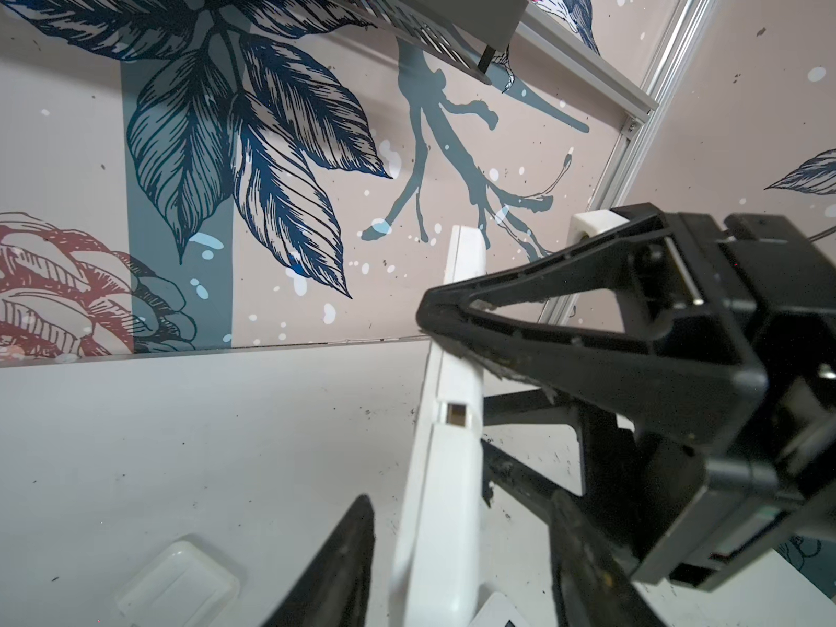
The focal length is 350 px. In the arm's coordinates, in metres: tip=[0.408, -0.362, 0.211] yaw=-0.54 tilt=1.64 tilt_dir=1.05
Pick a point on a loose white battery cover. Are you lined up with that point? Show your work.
Loose white battery cover: at (177, 589)
Spot straight below the gripper: (456, 509)
Offset right in the image ≈ -0.114 m
Offset up in the image ≈ 0.070 m, after correcting for the viewing angle (in raw pixels, the point is below the landing spot)
Image right, in the arm's axes = (cos(yaw), sin(yaw)) = (cos(-0.54), sin(-0.54)) = (0.858, -0.514)
Image up, in the arm's axes = (-sin(yaw), cos(yaw)) = (0.514, 0.858)
Move = offset right × image right + offset up × image up = -0.114 × (0.858, -0.514) + 0.070 × (0.514, 0.858) = (-0.062, 0.119) m
Target = tip + move = (0.408, -0.362) + (-0.062, 0.119) = (0.346, -0.243) m
Distance to move = √((-0.062)² + 0.119²) = 0.134 m
Lined up (within 0.02 m)? 0.134 ≥ 0.02, so no
